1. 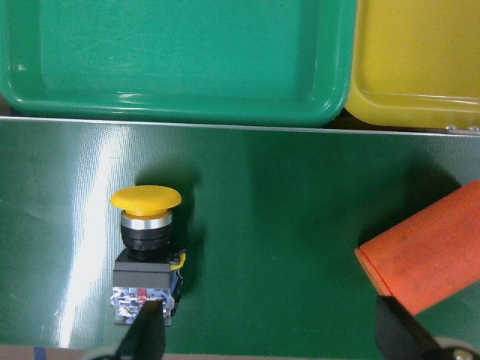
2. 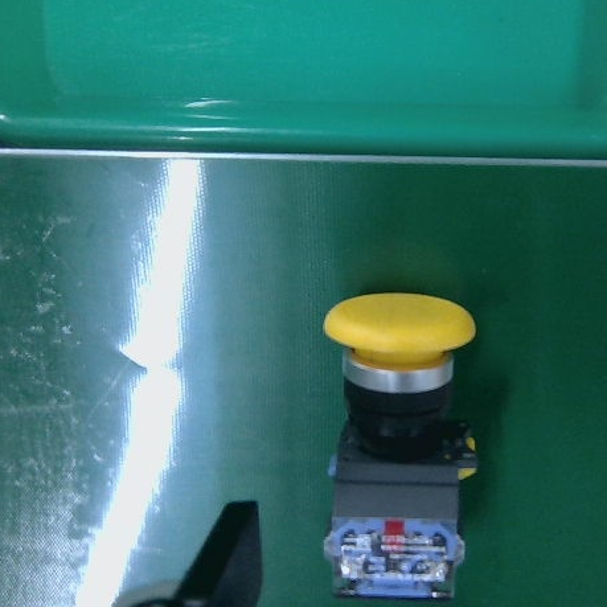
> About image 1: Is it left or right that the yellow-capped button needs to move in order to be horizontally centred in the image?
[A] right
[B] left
A
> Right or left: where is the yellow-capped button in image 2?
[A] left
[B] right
B
